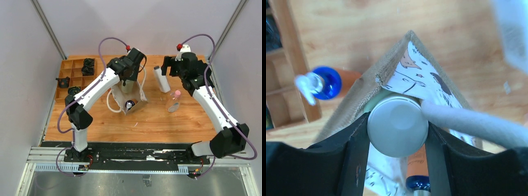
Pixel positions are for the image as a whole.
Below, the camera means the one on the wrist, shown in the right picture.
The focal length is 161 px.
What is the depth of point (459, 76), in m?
0.362
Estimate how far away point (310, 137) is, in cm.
41.9
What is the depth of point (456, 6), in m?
0.345
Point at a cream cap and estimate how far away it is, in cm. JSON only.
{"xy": [398, 122], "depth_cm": 12.5}
